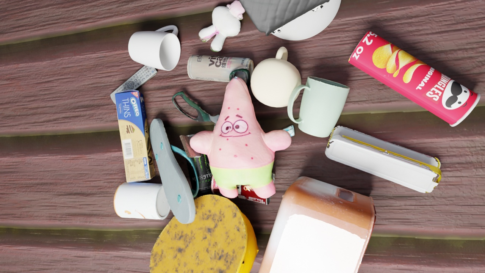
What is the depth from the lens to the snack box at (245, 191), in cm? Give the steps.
Opposite edges: (210, 184), (270, 197)
True size across the view ≈ 13.0 cm
Size in the image = √((270 − 210)² + (197 − 184)²) = 61 px
Focal length ≈ 350 px
Depth = focal length × true size / size in the image = 350 × 13.0 / 61 = 74.6 cm
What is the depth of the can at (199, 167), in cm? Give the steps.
Opposite edges: (191, 134), (205, 194)
True size across the view ≈ 13.7 cm
Size in the image = √((205 − 191)² + (194 − 134)²) = 62 px
Depth = focal length × true size / size in the image = 350 × 13.7 / 62 = 77.3 cm
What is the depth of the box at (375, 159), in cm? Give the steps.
Opposite edges: (328, 140), (440, 179)
True size across the view ≈ 22.9 cm
Size in the image = √((440 − 328)² + (179 − 140)²) = 119 px
Depth = focal length × true size / size in the image = 350 × 22.9 / 119 = 67.4 cm
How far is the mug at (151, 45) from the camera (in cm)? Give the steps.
Opposite edges: (127, 48), (180, 48)
True size across the view ≈ 11.9 cm
Size in the image = 180 − 127 = 53 px
Depth = focal length × true size / size in the image = 350 × 11.9 / 53 = 78.6 cm
